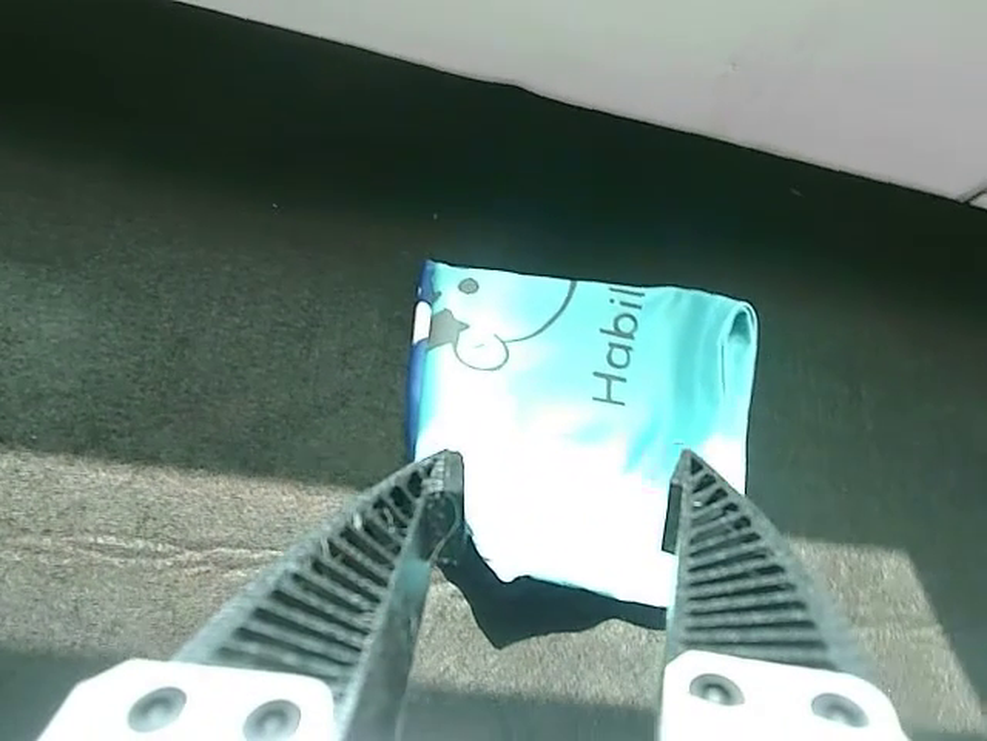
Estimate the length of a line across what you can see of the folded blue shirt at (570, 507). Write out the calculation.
Actual size ≈ 18.0 cm
Opposite edges: (560, 632), (589, 281)
Size in the image = √((589 - 560)² + (632 - 281)²) = 352 px
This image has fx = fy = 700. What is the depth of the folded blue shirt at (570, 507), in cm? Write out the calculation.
Depth = focal length · actual size / size in the image = 700 · 18.0 / 352 = 35.8 cm
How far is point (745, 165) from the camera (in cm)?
48.3
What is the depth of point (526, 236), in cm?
42.3
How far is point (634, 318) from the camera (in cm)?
37.2
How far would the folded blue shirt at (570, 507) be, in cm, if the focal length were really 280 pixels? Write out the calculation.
Depth = focal length · actual size / size in the image = 280 · 18.0 / 352 = 14.3 cm
